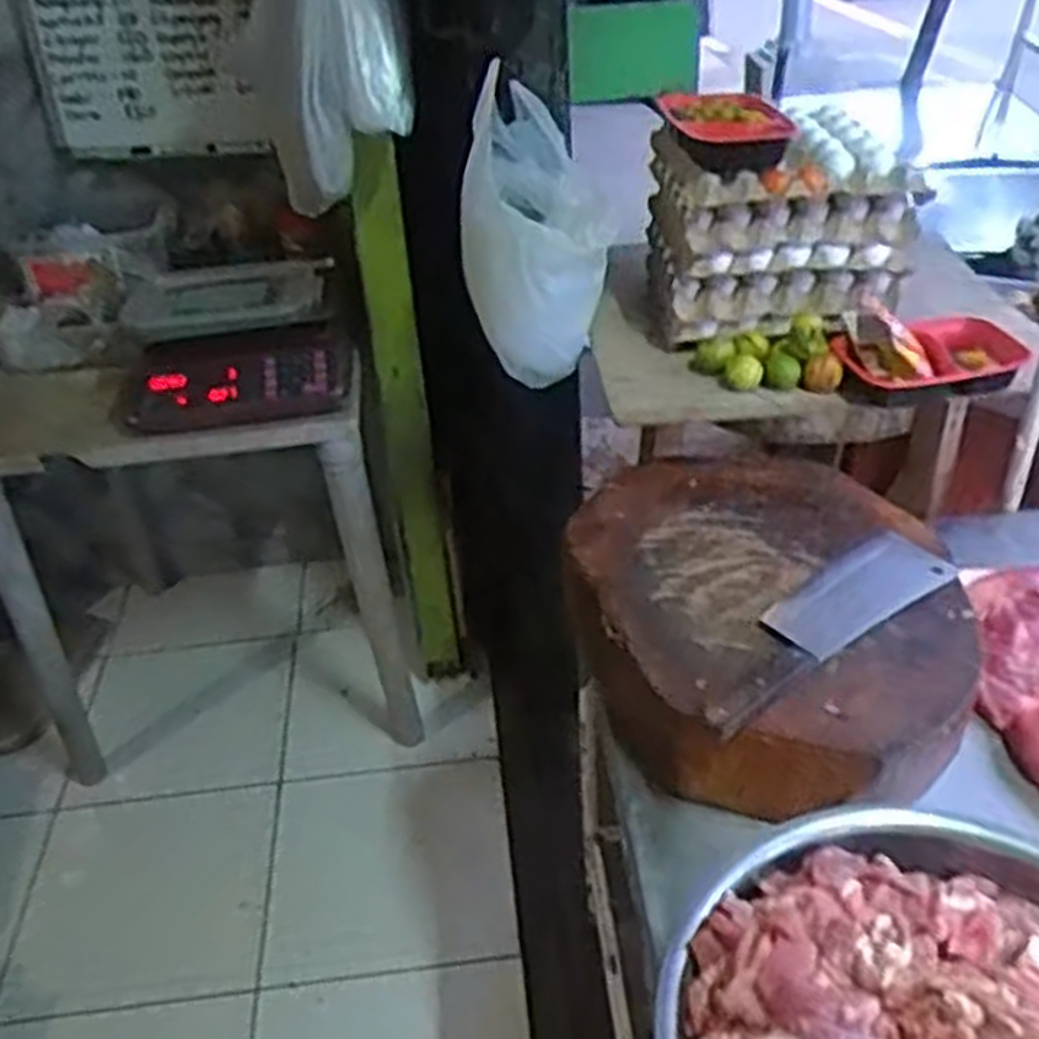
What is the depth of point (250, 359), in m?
1.53
